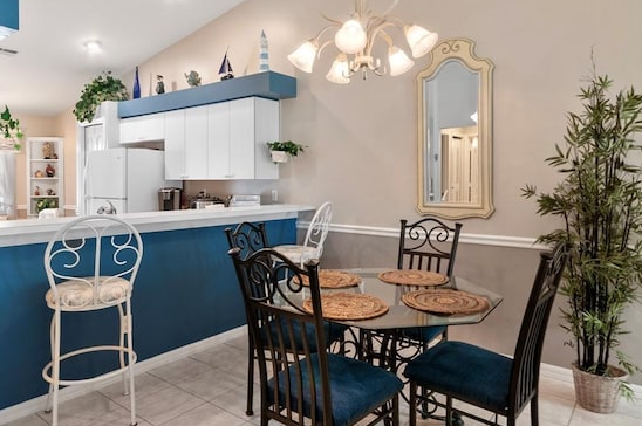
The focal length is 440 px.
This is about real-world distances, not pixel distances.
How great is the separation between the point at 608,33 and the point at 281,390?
2.75 meters

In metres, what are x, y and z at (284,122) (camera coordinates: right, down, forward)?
(-0.36, -0.89, 4.30)

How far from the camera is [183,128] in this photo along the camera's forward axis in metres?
4.67

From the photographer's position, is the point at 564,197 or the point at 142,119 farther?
the point at 142,119

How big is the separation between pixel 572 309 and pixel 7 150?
7.25 meters

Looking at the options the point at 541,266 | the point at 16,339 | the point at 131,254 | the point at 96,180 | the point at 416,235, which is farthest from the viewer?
the point at 96,180

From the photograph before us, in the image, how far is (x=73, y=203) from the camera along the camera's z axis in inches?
270

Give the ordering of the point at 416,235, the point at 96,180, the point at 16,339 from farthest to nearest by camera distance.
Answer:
the point at 96,180
the point at 416,235
the point at 16,339

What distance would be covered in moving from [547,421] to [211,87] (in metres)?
3.80

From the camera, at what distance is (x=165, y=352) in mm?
3095

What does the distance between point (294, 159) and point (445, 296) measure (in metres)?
2.45

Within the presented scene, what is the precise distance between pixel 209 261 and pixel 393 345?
1600mm

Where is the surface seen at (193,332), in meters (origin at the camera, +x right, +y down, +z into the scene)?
(-0.94, 0.89, 3.29)

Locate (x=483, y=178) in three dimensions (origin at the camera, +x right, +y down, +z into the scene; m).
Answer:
(1.15, -0.25, 3.16)

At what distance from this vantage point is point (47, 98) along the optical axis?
6.08 m

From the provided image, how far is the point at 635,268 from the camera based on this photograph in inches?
95.6

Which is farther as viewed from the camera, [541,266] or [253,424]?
[253,424]

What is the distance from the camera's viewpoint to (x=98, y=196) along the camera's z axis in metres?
4.97

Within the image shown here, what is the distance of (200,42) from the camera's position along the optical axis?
488 cm

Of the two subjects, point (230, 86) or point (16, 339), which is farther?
point (230, 86)

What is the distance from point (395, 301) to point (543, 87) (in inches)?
72.1

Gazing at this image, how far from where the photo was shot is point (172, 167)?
15.9 feet

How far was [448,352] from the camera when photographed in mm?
2092
